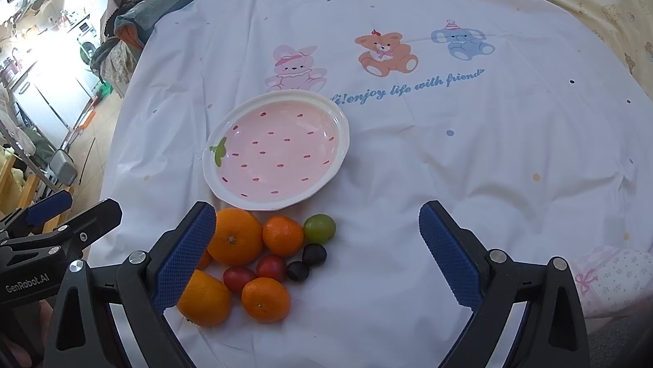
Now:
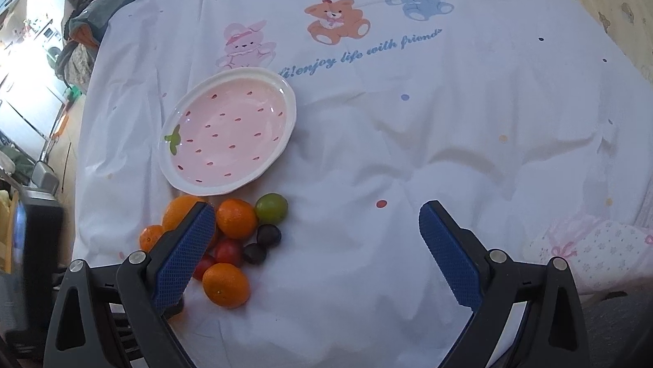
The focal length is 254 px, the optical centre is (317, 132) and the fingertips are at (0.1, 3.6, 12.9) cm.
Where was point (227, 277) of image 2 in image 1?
[270, 292]
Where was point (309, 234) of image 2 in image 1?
[355, 257]
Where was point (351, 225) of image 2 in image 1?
[396, 251]
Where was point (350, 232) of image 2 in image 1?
[395, 258]
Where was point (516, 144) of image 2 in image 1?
[547, 182]
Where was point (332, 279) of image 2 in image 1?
[375, 300]
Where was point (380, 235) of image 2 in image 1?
[422, 262]
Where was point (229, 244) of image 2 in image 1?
[273, 259]
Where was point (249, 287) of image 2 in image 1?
[290, 303]
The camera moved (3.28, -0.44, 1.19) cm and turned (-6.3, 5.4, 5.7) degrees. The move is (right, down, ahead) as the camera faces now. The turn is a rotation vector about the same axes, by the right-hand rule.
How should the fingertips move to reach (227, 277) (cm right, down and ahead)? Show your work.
Same point in image 1: (270, 292)
Lens distortion: too large to triangulate
Depth by eye ≈ 18.4 cm
Right of the camera ≈ -7.8 cm
Down from the camera ≈ 12.6 cm
Offset = (right, down, depth) − fingertips = (-7.8, 12.6, 18.4) − (0.1, 3.6, 12.9) = (-7.9, 9.0, 5.5) cm
Between the fingers? no
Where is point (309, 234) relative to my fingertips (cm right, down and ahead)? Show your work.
Same point in image 1: (355, 257)
Lens distortion: too large to triangulate
Depth by eye ≈ 22.6 cm
Right of the camera ≈ -0.7 cm
Down from the camera ≈ 9.7 cm
Offset = (right, down, depth) − fingertips = (-0.7, 9.7, 22.6) − (0.1, 3.6, 12.9) = (-0.8, 6.1, 9.7) cm
Between the fingers? no
